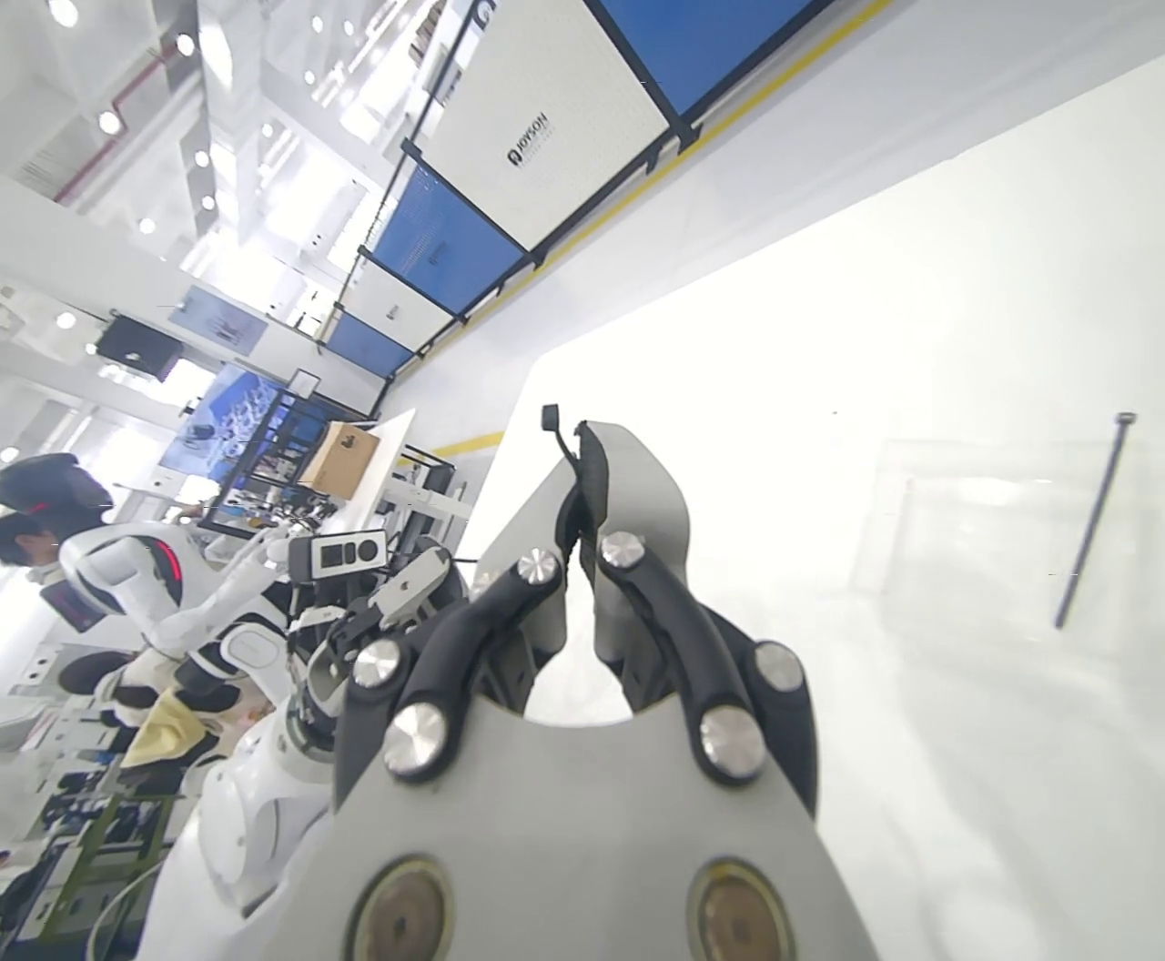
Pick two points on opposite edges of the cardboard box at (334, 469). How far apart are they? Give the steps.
Physical span ≈ 29.9 cm
Edges: (323, 493), (356, 427)
Span in the image = √((356 - 323)² + (493 - 427)²) = 74 px
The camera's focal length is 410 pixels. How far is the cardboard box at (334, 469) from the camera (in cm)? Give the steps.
Depth = focal length × physical span / span in the image = 410 × 29.9 / 74 = 165.7 cm
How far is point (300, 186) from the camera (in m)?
4.431
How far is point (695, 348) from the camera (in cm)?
46.5
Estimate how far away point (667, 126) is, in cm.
209.4
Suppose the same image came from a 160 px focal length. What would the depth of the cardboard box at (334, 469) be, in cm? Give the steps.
Depth = focal length × physical span / span in the image = 160 × 29.9 / 74 = 64.6 cm
